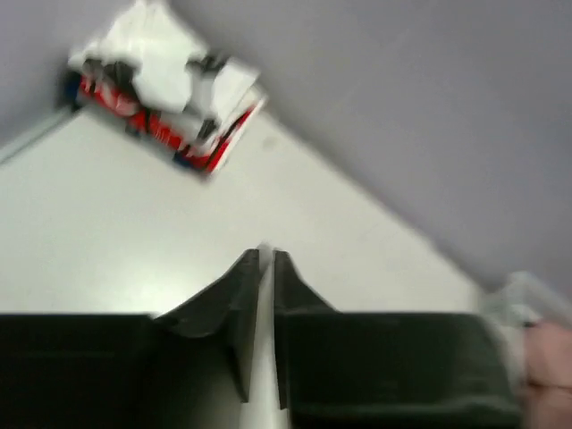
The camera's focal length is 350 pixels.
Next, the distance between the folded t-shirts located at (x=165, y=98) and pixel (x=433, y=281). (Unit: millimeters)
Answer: 656 mm
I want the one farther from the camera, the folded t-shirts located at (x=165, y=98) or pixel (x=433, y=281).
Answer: pixel (x=433, y=281)
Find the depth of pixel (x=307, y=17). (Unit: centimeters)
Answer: 57.7 cm
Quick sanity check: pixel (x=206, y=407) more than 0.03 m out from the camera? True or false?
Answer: true
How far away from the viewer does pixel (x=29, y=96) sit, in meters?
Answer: 0.514 m
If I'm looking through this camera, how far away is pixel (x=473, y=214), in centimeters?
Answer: 71.4 cm
